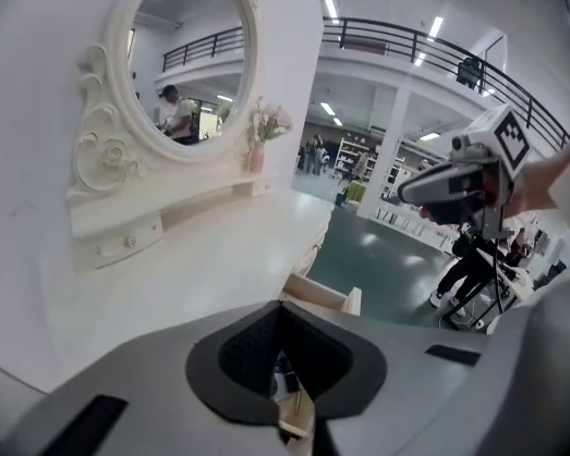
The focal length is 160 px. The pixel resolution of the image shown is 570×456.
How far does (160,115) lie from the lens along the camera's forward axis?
313 millimetres

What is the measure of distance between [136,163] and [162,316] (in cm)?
34.4

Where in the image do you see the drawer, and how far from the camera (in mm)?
(322, 296), 404 mm

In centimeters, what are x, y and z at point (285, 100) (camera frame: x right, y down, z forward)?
(0.3, -71.0, 77.3)

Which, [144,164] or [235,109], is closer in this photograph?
[144,164]

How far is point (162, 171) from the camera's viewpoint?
36.6 cm

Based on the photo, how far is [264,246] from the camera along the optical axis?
16.07 inches

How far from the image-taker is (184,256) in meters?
0.31

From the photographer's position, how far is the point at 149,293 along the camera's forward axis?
219mm

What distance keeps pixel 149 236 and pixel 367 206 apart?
3.19 m

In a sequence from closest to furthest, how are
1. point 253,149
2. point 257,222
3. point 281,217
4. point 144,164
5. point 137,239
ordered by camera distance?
point 137,239 < point 144,164 < point 257,222 < point 281,217 < point 253,149

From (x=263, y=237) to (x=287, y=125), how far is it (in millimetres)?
471

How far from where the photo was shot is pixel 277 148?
0.92m

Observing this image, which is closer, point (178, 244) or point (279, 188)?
point (178, 244)

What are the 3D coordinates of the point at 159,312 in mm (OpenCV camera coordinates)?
(-191, 133, 200)

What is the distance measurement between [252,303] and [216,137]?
0.55 metres

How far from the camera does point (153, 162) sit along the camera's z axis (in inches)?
13.03

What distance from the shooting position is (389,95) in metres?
2.32
